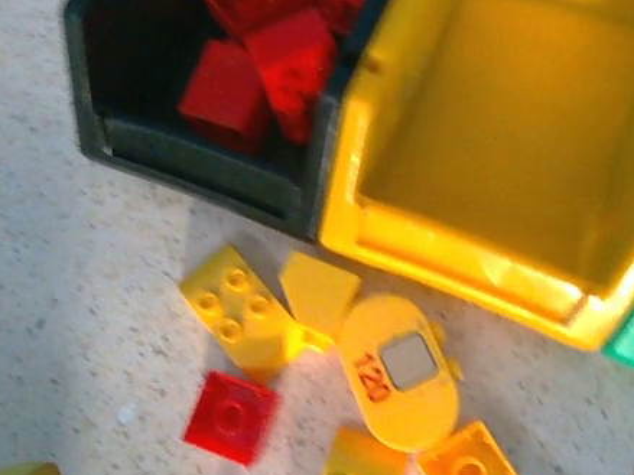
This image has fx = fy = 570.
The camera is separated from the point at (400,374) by 8.7 inches.
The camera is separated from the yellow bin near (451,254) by 8.7 inches.
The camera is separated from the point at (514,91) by 11.0 inches.
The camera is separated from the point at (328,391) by 9.9 inches.
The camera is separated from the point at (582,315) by 8.2 inches.
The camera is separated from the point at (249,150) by 10.7 inches.
